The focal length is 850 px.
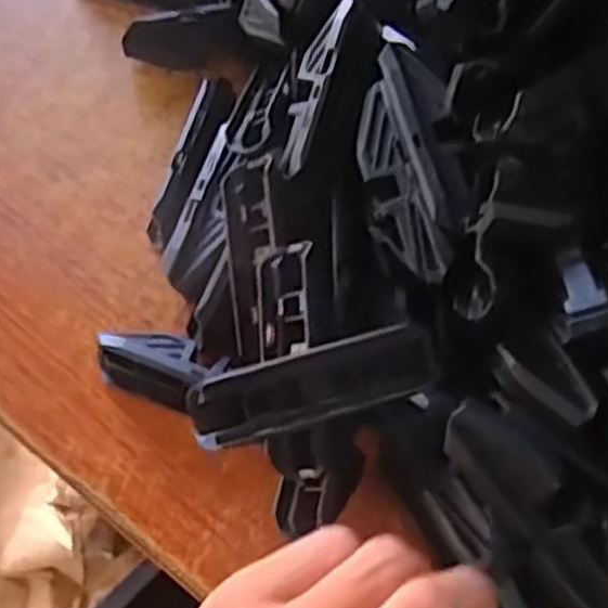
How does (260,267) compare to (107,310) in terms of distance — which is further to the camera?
(107,310)

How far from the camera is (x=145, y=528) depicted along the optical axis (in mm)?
282

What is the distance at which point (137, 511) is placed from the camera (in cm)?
28.5

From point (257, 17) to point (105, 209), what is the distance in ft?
0.316

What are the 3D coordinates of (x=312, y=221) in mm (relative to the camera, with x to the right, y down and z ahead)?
(3, -28, 290)

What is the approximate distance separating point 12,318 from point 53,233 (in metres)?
0.037

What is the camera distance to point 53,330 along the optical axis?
31.4 cm

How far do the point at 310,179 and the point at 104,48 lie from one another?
0.444 ft

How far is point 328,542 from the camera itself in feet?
0.726

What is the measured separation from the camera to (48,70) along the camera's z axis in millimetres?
367

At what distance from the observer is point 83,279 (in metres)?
0.323

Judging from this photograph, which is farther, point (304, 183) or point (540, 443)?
point (304, 183)

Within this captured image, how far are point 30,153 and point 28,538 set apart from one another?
53.1 cm

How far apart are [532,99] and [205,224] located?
0.125m

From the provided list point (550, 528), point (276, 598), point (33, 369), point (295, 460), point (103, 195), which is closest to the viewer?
point (276, 598)

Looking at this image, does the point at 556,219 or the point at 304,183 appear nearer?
the point at 556,219

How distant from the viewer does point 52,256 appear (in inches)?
12.87

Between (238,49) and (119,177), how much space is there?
75 mm

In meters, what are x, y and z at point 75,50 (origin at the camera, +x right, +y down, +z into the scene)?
(-0.100, -0.111, 0.371)

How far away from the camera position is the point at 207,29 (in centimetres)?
35.2

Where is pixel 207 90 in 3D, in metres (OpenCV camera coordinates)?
(-0.038, -0.084, 0.333)

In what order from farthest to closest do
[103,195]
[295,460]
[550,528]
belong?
1. [103,195]
2. [295,460]
3. [550,528]

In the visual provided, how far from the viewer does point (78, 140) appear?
349 millimetres
